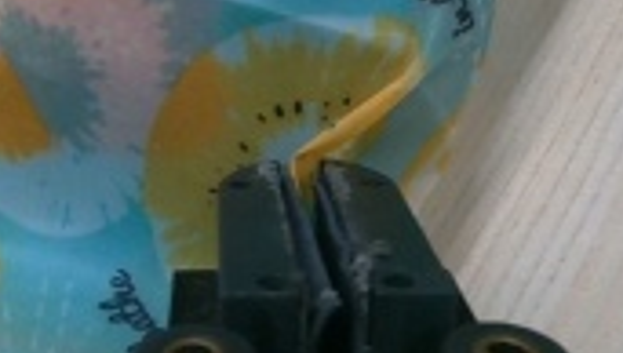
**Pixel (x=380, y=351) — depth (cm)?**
7.6

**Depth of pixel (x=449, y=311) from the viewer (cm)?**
7.6

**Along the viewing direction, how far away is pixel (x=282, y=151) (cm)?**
10.6

